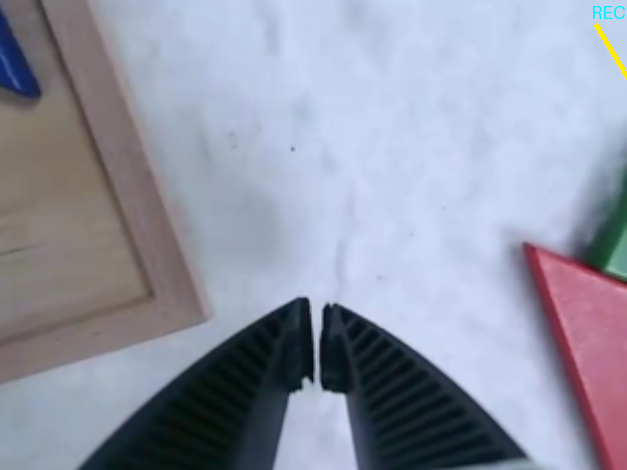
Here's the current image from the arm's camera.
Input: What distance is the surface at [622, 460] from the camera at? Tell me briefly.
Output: 5.6 inches.
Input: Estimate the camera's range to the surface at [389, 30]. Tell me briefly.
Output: Somewhere near 5.2 inches.
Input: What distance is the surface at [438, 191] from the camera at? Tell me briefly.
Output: Around 5.5 inches.
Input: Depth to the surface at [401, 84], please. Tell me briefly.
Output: Its depth is about 5.3 inches.
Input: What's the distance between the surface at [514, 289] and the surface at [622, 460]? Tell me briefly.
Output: Close to 2.0 inches.
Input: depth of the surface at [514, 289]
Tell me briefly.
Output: Approximately 5.7 inches.
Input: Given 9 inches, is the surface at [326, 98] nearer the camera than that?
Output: Yes
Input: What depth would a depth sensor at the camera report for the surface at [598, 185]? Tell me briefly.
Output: The depth is 5.4 inches.
